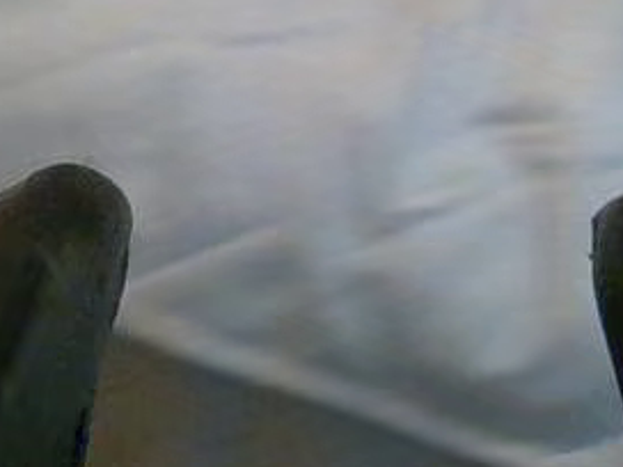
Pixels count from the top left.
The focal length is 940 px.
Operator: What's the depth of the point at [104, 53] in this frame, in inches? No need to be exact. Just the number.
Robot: 17
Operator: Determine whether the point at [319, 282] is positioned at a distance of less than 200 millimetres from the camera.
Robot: Nope.
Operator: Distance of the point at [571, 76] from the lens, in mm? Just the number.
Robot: 408
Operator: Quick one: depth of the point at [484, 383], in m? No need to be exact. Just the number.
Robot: 0.36
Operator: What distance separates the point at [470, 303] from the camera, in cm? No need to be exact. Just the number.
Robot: 36
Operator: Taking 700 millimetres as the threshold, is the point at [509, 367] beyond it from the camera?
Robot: Nope.
